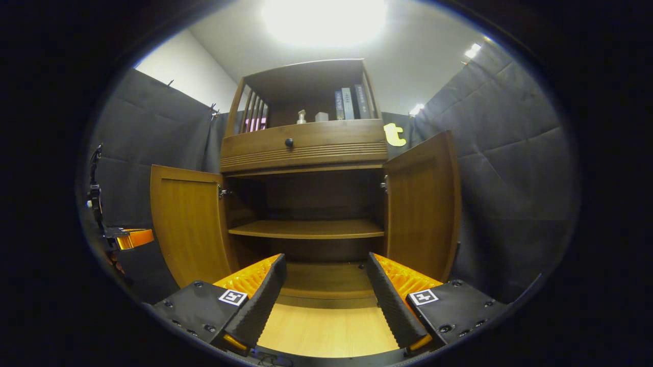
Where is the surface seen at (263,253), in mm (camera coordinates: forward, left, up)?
(793, 357, -418)

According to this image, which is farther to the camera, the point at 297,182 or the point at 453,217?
the point at 297,182

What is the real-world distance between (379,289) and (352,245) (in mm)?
839

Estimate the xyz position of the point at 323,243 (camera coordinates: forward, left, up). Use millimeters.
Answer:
(884, 25, -363)

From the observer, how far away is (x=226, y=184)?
1.719ft

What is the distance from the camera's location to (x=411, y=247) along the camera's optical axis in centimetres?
29.2

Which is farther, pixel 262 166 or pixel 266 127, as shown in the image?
pixel 266 127

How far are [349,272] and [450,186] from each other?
74.3cm

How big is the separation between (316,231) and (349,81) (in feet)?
2.64

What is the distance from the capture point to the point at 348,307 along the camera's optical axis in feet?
1.44

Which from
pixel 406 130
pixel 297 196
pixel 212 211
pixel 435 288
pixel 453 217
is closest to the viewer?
pixel 435 288

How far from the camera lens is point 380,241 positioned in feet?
1.85

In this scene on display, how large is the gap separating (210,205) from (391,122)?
1.61 meters

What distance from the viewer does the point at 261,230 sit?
0.56 m

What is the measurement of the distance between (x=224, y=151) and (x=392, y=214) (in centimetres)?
59.3

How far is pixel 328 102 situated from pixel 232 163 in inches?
27.30

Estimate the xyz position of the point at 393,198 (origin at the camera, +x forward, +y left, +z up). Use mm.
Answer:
(409, -174, -32)

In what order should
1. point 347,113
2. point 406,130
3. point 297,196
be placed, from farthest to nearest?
1. point 406,130
2. point 297,196
3. point 347,113

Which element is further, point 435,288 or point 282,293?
point 282,293

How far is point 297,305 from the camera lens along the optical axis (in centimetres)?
45.7

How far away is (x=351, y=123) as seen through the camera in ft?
1.54

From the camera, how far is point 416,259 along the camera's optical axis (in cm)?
26.4

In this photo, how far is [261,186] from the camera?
85.4 cm
